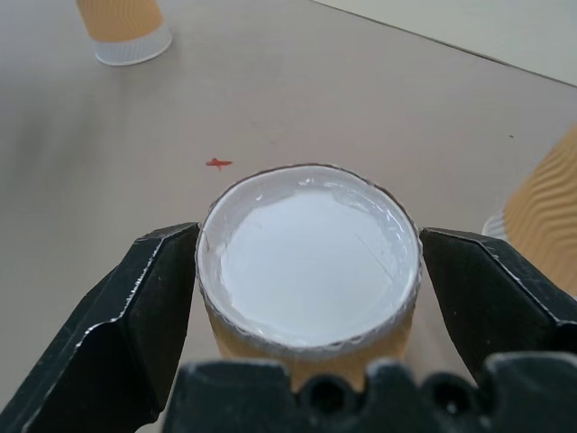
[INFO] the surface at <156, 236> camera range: 0.084 m.
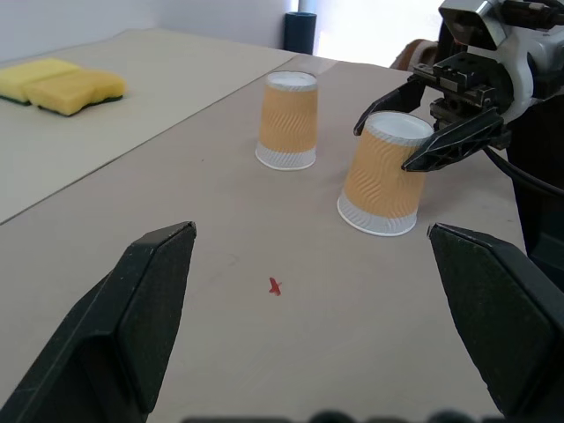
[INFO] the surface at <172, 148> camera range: 0.385 m.
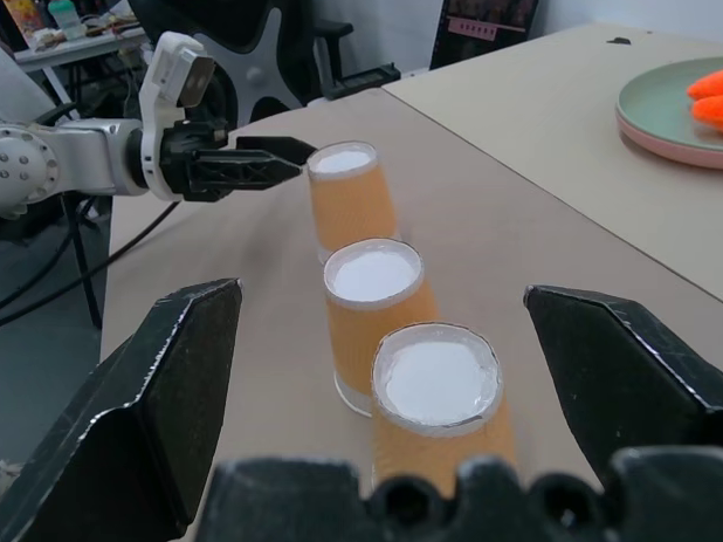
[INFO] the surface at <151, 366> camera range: 0.061 m.
